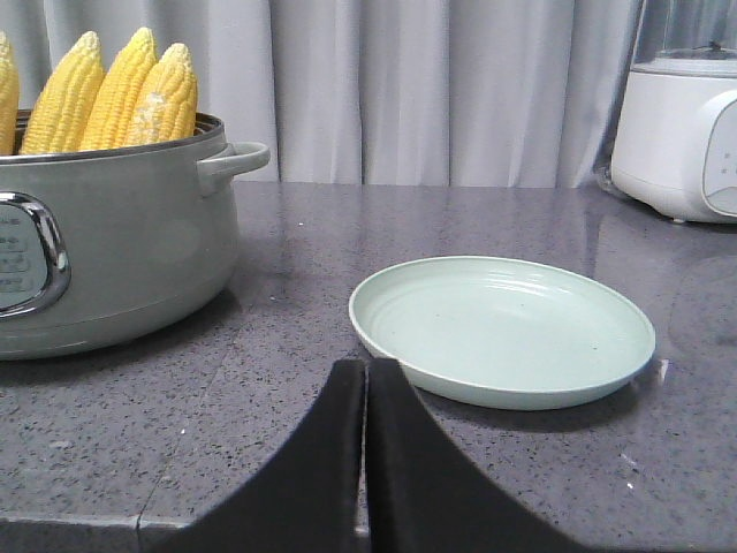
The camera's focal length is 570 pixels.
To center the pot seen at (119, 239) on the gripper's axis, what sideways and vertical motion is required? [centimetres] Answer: The gripper should go 14.5 centimetres to the left and 4.1 centimetres down.
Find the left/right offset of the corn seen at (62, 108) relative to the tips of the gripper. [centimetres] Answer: I'd say 23.8 centimetres to the left.
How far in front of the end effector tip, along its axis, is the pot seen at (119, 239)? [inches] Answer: That'd be 8.8 inches.
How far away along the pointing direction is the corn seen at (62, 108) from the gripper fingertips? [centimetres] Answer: Estimated 37.5 centimetres.
